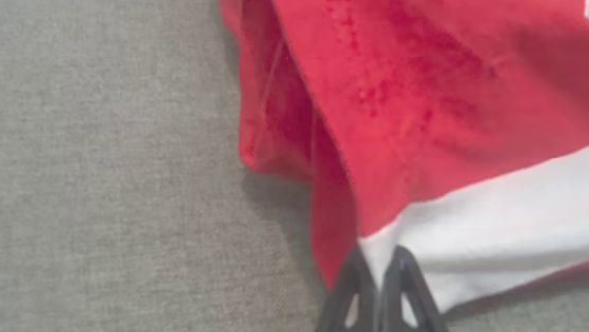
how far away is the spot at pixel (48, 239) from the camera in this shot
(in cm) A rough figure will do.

about 14cm

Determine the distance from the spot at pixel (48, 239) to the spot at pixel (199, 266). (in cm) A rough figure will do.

about 4cm

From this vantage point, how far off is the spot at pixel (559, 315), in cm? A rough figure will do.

about 13cm

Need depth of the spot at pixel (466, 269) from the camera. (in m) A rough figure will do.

about 0.12m

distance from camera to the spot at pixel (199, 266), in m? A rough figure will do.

about 0.13m

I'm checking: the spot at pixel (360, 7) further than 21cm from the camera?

no

